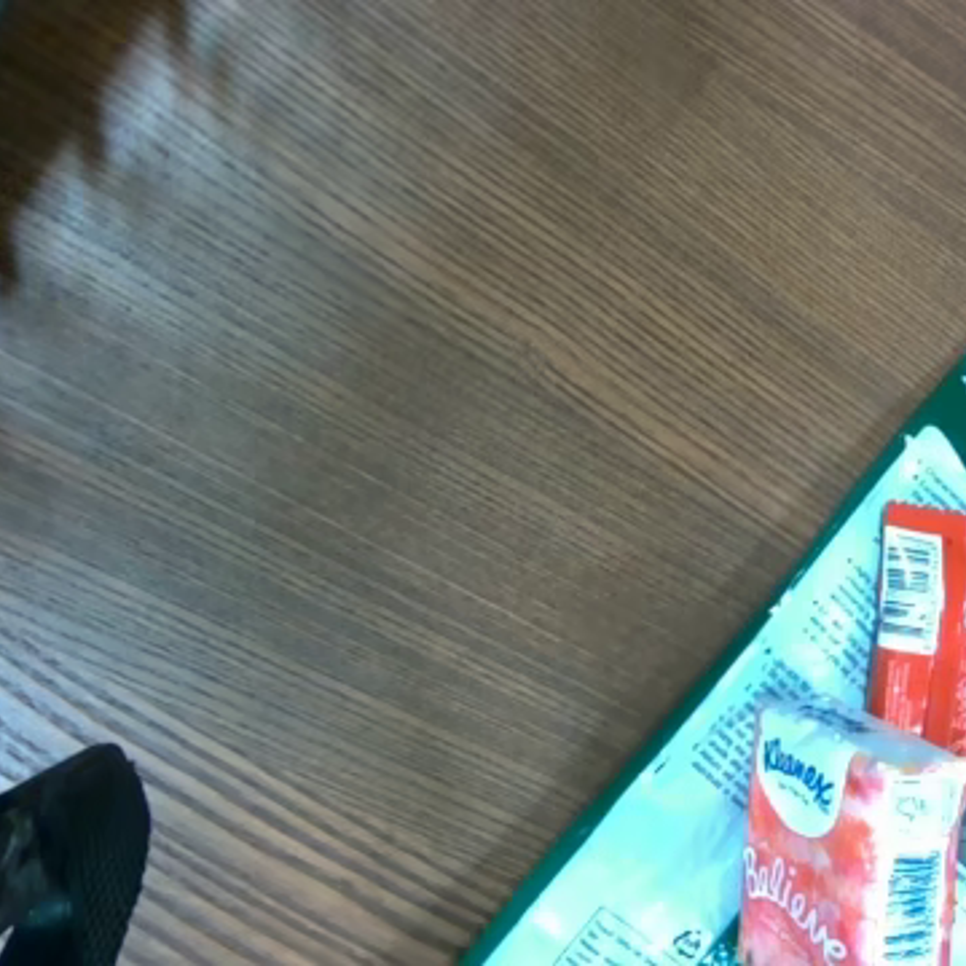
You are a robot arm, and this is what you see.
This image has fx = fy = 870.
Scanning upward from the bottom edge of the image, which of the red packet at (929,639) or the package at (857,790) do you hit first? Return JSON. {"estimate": "the package"}
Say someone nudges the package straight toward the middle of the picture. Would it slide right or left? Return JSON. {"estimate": "left"}
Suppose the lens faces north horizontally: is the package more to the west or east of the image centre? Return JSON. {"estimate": "east"}
